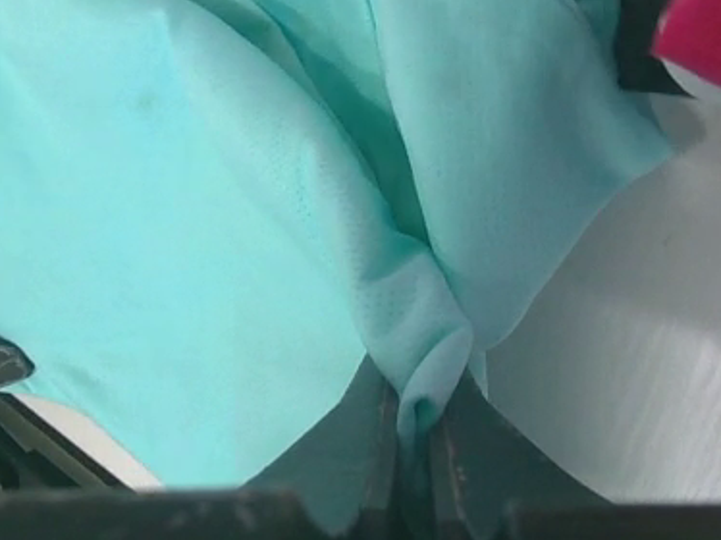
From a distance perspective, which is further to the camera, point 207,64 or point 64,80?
point 64,80

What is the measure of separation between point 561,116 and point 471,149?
0.019m

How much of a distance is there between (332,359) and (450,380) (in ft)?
0.282

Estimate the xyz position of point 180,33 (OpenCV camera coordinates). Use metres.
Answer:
(-0.044, -0.059, 0.190)

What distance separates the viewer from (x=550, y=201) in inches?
5.77

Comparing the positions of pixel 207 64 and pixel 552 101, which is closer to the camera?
pixel 552 101

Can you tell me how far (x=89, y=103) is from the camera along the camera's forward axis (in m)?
0.235

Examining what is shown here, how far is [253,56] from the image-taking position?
18.0 centimetres

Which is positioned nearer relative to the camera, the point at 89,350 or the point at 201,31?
the point at 201,31

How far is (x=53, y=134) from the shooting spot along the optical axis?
0.252 metres

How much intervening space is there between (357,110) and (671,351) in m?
0.094

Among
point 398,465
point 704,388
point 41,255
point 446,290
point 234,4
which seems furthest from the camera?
point 41,255

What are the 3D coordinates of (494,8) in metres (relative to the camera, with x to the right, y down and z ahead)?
(0.026, -0.050, 0.141)

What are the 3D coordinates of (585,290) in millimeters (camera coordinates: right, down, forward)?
(55, 5, 179)

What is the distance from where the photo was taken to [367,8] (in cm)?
16.9

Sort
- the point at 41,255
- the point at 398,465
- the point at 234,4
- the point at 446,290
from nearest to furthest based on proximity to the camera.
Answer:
the point at 398,465 < the point at 446,290 < the point at 234,4 < the point at 41,255

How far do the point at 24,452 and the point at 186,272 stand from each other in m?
0.227

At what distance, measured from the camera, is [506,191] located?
0.143m

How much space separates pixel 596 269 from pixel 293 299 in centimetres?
7.9

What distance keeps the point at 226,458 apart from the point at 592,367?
0.121 meters

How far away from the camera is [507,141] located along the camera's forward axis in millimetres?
142

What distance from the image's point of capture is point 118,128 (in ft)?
0.765

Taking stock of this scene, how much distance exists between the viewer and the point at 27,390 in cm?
31.7
